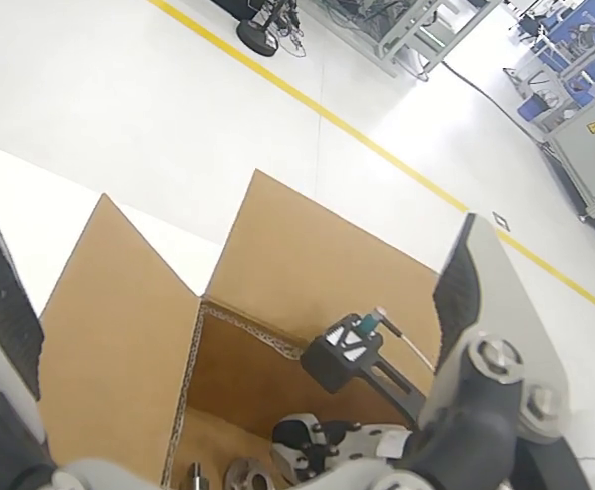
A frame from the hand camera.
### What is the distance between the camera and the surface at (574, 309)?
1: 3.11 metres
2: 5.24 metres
1

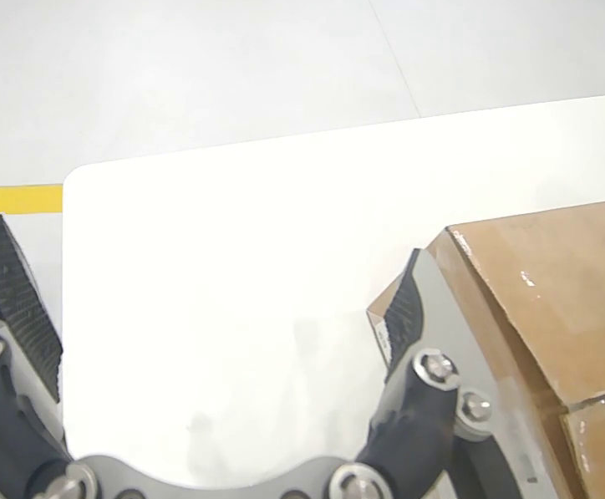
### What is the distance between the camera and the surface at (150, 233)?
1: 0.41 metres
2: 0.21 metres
1

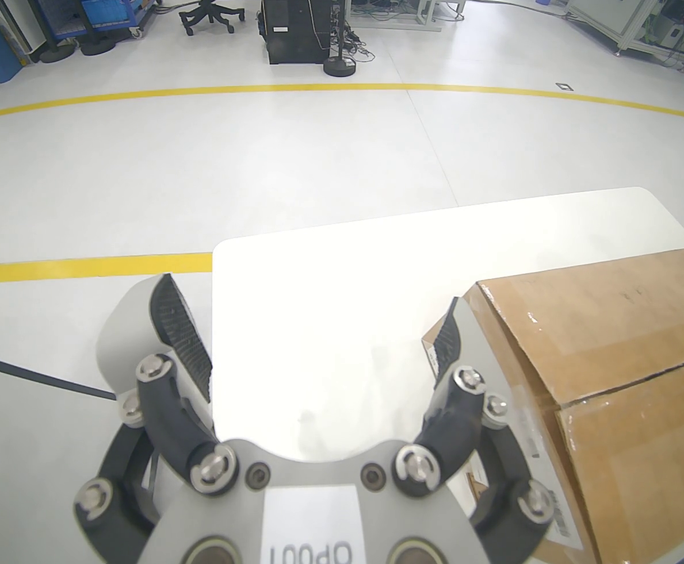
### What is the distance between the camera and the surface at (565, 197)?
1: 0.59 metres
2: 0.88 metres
1

